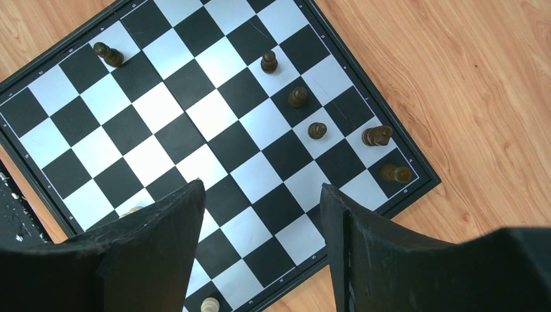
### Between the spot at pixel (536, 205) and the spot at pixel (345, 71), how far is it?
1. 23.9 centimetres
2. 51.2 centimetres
1

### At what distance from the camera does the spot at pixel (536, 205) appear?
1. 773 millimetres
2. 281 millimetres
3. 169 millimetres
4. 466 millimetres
2

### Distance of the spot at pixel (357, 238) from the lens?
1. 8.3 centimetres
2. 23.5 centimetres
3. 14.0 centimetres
1

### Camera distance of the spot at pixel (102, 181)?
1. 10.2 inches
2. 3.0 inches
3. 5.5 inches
1

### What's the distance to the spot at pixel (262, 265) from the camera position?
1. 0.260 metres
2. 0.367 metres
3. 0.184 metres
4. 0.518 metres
1

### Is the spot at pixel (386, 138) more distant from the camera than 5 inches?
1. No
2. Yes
2

